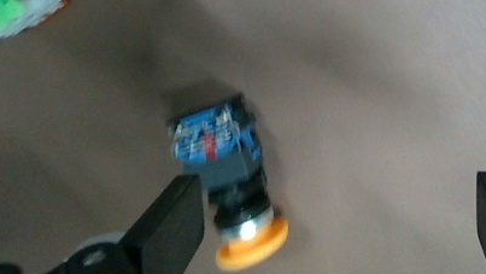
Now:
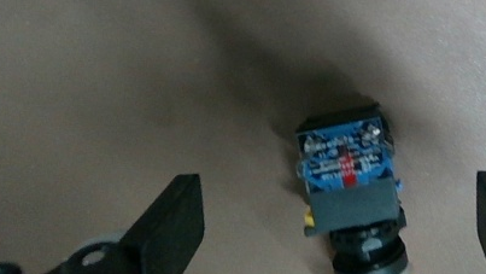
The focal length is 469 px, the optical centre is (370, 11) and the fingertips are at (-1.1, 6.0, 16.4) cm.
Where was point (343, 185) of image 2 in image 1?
[206, 159]
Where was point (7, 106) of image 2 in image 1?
out of view
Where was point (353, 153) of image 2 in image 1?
[210, 136]
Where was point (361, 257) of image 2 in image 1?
[226, 206]
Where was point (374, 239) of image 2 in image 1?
[237, 193]
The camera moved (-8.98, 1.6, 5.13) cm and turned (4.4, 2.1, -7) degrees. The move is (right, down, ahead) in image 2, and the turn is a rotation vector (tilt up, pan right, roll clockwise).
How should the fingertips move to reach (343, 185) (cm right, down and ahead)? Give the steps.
In image 1: (206, 159)
Lens distortion: small
With the camera's turn undone = (206, 159) rotated by (-4.4, -2.1, 7) degrees = (162, 179)
Parallax in x = 162 - 343 = -181 px
Pixels from centre = 162 - 370 = -208 px
Depth = (focal length · move right - pixels from centre · move ahead) / parallax = (469 · (-8.98) - (-208) · 5.13) / (-181) = (-4211.62 - (-1067.04)) / (-181) = -3144.58 / (-181) = 17.4 cm
Right of the camera = (x - centre x) · depth / focal length = (343 - 370) · 17.4 / 469 = -1.0 cm
Down from the camera = (y - centre y) · depth / focal length = (185 - 11) · 17.4 / 469 = 6.5 cm
Offset = (right, down, depth) - fingertips = (-1.0, 6.5, 17.4) - (-1.1, 6.0, 16.4) = (0.1, 0.5, 1.0) cm
If I closed now, would that point be between the fingertips? maybe
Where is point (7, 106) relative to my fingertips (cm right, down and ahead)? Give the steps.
In image 1: out of view, so can't triangulate
Depth ≈ 20.1 cm
Right of the camera ≈ -15.8 cm
Down from the camera ≈ 4.1 cm
Offset = (right, down, depth) - fingertips = (-15.8, 4.1, 20.1) - (-1.1, 6.0, 16.4) = (-14.7, -1.9, 3.7) cm
If I closed now, would that point be between the fingertips? no
